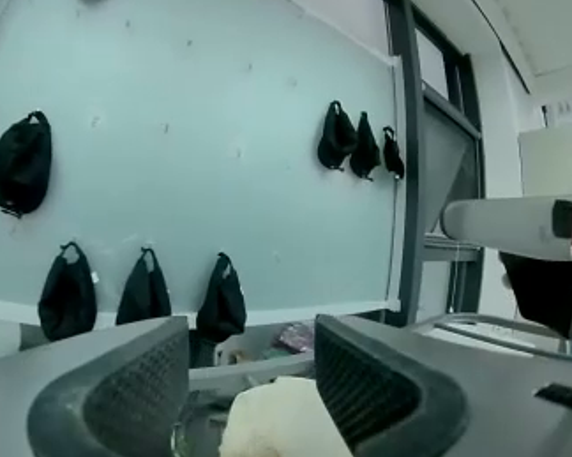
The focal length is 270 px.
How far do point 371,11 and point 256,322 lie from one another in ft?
5.298

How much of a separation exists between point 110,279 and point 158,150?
0.366 meters

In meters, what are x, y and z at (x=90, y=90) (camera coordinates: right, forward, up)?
(-0.505, 0.525, 0.349)

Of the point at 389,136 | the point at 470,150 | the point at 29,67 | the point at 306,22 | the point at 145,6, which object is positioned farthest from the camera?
the point at 470,150

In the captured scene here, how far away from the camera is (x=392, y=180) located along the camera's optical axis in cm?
120.0

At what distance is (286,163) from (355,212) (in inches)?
14.64

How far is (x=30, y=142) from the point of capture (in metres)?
0.409

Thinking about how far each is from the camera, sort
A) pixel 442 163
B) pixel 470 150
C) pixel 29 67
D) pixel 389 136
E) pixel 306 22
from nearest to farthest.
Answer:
pixel 29 67 < pixel 306 22 < pixel 389 136 < pixel 442 163 < pixel 470 150

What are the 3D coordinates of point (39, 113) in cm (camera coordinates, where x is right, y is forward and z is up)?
(-60.4, 45.6, 26.6)

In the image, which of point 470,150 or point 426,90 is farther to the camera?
point 470,150

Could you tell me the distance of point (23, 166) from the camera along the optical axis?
15.92 inches

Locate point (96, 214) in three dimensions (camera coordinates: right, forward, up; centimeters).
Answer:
(-47.3, 57.3, 2.3)

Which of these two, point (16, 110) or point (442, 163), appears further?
point (442, 163)

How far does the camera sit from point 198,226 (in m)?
0.728

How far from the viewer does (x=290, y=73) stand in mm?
862

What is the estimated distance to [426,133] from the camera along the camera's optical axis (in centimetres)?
131.4

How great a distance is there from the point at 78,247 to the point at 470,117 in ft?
7.772

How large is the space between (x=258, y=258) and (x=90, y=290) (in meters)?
0.483

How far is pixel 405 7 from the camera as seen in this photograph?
3.755ft

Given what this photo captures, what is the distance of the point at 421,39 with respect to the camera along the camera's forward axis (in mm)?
1489

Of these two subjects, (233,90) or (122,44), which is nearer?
(122,44)

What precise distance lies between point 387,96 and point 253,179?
2.813 ft

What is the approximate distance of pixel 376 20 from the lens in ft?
3.896
